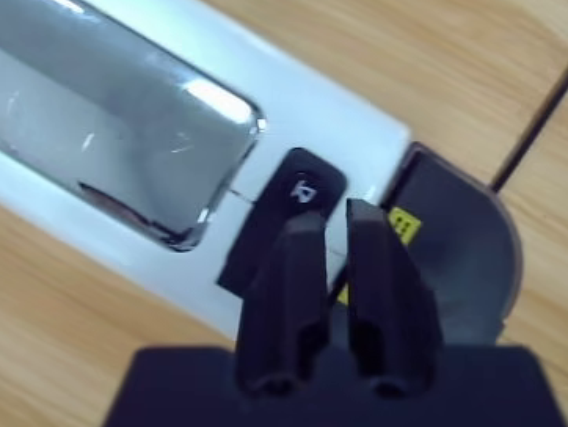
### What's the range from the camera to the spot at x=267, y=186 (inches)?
roughly 5.3 in

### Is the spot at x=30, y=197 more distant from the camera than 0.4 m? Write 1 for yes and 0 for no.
0

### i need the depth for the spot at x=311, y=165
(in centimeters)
roughly 13.6 cm

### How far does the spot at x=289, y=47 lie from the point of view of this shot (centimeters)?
roughly 36.0 cm

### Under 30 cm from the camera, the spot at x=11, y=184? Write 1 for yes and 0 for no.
1

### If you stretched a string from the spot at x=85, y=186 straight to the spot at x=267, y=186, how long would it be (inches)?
roughly 2.1 in

